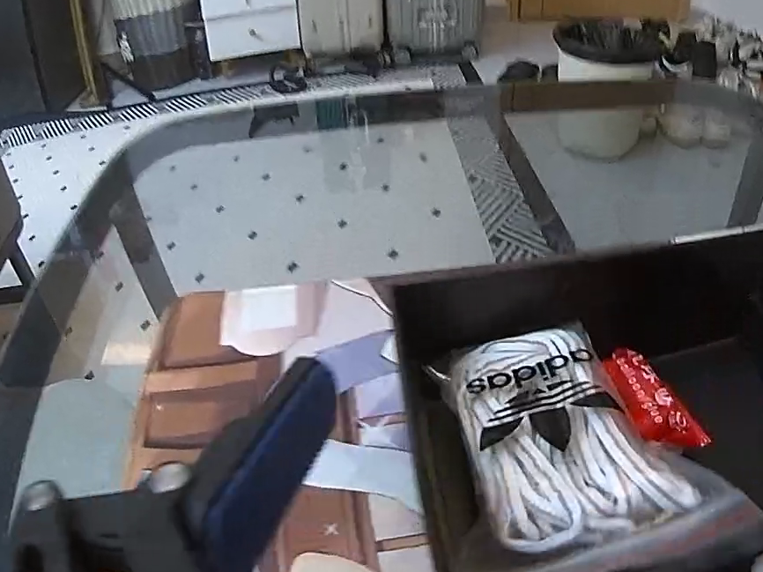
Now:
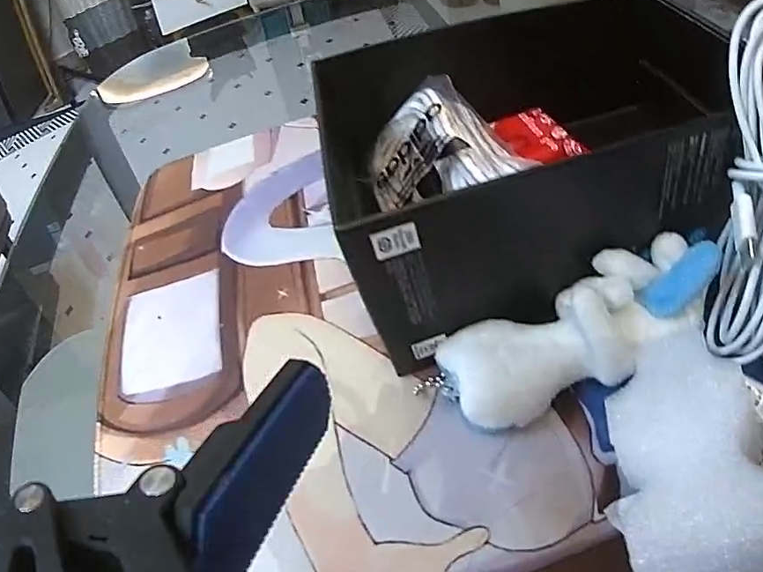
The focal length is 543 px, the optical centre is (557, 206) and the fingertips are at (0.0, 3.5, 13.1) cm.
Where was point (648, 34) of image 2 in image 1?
out of view
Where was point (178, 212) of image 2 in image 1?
[204, 372]
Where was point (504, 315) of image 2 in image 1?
out of view
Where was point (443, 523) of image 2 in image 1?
out of view
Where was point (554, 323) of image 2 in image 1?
out of view
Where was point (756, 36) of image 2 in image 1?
out of view
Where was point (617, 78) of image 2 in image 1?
[721, 311]
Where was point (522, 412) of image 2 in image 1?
out of view
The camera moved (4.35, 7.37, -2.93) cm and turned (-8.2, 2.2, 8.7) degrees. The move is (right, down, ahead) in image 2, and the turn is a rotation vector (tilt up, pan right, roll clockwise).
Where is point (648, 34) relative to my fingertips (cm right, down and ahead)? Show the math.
Same point in image 1: out of view, so can't triangulate
Depth: about 27.3 cm
Right of the camera: about 4.8 cm
Down from the camera: about -9.0 cm
From the fingertips = (right, down, depth) - fingertips = (4.8, -9.0, 27.3) - (0.0, 3.5, 13.1) = (4.8, -12.5, 14.2) cm
Would closing now pinch that exact spot? no
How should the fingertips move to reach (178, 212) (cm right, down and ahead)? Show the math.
Same point in image 1: (204, 372)
Lens distortion: too large to triangulate
Depth: about 25.2 cm
Right of the camera: about -21.4 cm
Down from the camera: about 0.4 cm
From the fingertips = (right, down, depth) - fingertips = (-21.4, 0.4, 25.2) - (0.0, 3.5, 13.1) = (-21.4, -3.1, 12.1) cm
Would closing now pinch that exact spot? no
